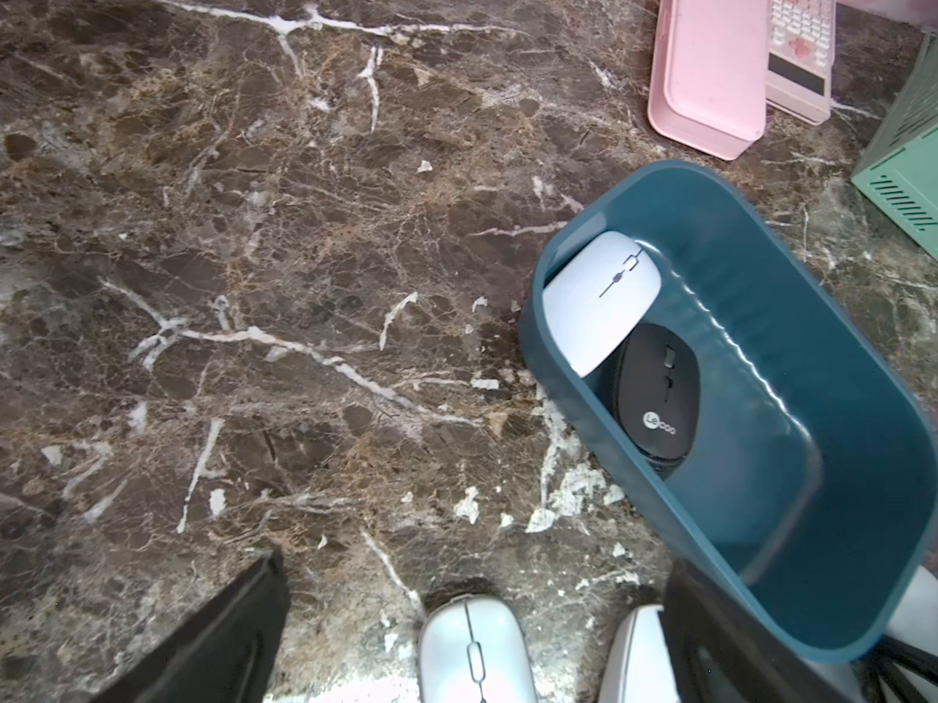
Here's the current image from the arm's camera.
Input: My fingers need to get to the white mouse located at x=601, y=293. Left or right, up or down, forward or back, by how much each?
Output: 82 mm right, 6 mm up and 179 mm forward in the gripper frame.
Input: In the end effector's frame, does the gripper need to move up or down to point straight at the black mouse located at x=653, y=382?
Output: In the gripper's own frame, the vertical direction toward the black mouse located at x=653, y=382 is down.
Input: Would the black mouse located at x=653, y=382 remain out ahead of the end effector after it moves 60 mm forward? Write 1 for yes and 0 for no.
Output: 1
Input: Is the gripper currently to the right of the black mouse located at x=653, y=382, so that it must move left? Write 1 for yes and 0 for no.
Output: 0
